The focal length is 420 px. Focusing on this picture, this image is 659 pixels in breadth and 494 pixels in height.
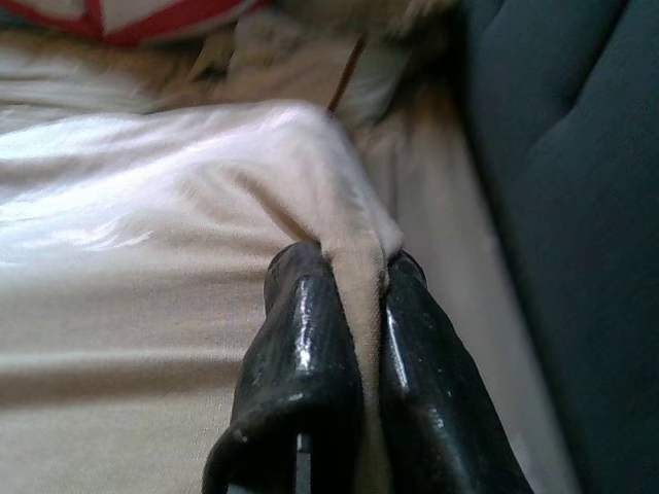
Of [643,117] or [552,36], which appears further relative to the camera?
[552,36]

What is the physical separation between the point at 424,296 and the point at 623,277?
0.846 ft

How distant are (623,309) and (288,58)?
592 mm

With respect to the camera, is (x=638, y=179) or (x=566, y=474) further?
(x=566, y=474)

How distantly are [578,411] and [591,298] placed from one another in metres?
0.085

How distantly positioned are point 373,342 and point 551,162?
1.147ft

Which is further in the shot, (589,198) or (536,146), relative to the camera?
(536,146)

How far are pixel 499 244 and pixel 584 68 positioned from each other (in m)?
0.191

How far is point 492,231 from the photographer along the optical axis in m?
0.482

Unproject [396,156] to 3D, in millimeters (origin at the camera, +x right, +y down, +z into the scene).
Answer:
(107, -133, 633)

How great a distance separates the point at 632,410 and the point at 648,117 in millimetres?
176

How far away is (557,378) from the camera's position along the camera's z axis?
32.7 centimetres

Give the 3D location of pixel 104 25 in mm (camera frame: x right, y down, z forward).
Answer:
(-398, -392, 736)

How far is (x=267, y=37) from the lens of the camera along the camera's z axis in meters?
0.660

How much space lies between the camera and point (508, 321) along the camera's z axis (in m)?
0.413

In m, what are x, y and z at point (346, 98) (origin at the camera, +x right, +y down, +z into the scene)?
(0.031, -0.234, 0.662)

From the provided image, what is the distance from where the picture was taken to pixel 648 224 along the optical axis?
0.240 metres

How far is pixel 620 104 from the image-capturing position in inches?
10.58

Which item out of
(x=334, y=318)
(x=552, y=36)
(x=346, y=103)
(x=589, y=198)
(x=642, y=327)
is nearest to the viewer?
(x=334, y=318)

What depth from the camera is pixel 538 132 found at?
371 mm

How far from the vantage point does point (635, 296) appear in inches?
9.73

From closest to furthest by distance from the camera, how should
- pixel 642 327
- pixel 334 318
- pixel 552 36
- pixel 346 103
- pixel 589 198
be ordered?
pixel 334 318, pixel 642 327, pixel 589 198, pixel 552 36, pixel 346 103

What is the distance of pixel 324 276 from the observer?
2.76 inches
